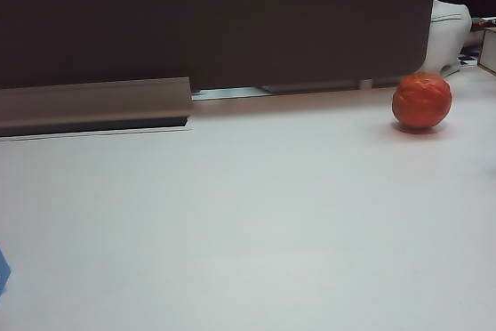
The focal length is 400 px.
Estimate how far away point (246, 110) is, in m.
0.703
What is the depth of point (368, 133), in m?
0.585
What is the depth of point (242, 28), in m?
0.688
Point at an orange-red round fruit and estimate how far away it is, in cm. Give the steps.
Pixel: (421, 98)
Opposite edges: (421, 72), (421, 127)
Size in pixels = 127 − 72 = 55 px
Actual size ≈ 7.4 cm
Depth = focal length × actual size / size in pixels = 400 × 7.4 / 55 = 53.8 cm
